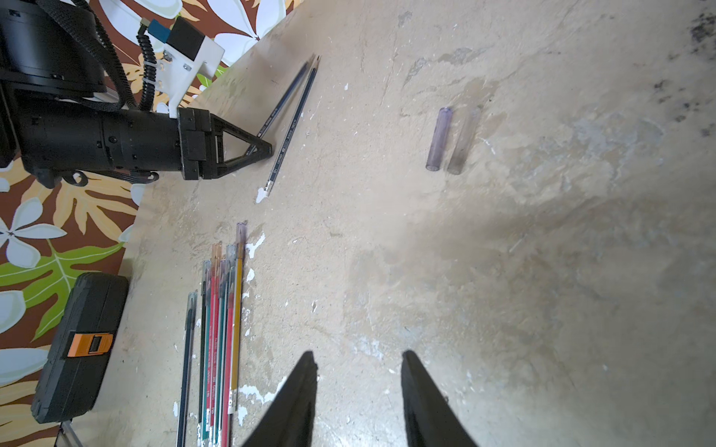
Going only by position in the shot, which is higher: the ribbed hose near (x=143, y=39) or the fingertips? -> the ribbed hose near (x=143, y=39)
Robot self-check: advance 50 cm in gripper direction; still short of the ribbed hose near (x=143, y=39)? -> no
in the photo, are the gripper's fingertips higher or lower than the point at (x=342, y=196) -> lower
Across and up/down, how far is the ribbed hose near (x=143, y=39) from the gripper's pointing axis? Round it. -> 21 cm left, then 13 cm up
